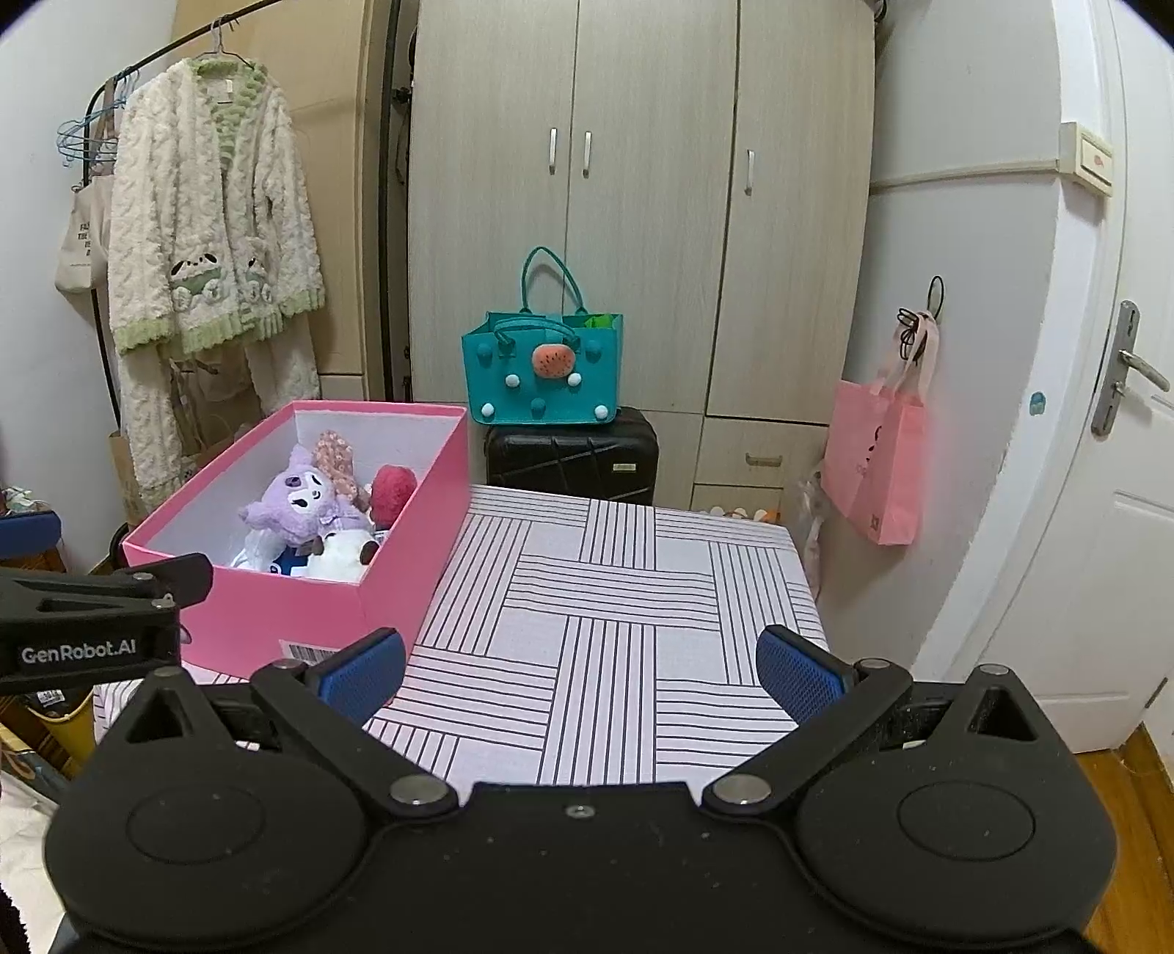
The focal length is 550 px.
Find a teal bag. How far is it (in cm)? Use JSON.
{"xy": [532, 369], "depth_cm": 101.3}
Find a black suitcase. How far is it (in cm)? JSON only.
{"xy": [605, 461], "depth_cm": 107.2}
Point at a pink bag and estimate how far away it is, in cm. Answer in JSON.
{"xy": [874, 459], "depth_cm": 91.5}
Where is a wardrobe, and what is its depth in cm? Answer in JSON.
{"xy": [687, 147], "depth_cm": 94.8}
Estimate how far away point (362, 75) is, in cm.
91.0
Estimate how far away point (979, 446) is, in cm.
67.1
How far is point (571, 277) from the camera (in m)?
1.070
